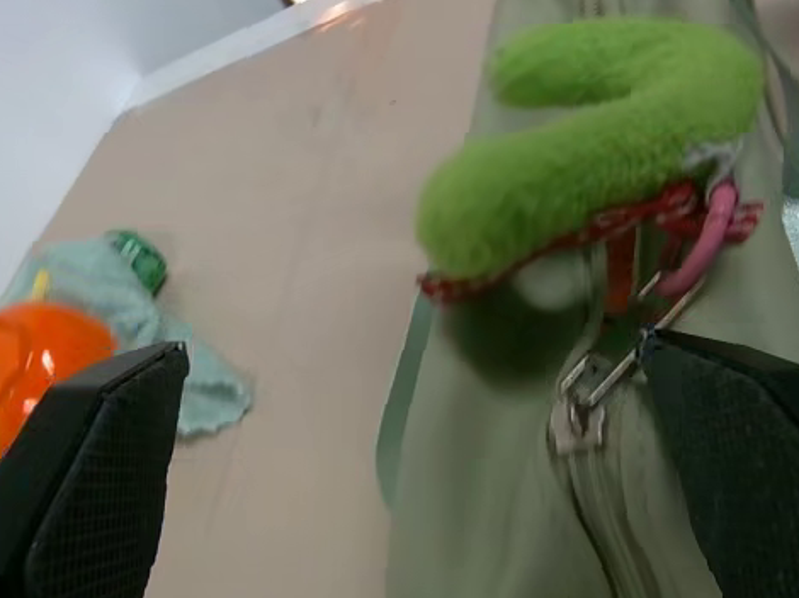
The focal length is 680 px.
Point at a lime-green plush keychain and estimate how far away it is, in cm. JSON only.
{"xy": [667, 92], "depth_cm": 10.9}
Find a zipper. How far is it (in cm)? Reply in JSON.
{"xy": [587, 451], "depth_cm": 11.1}
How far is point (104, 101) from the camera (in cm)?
83.0
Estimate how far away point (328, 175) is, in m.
0.49
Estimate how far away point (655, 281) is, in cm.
11.4
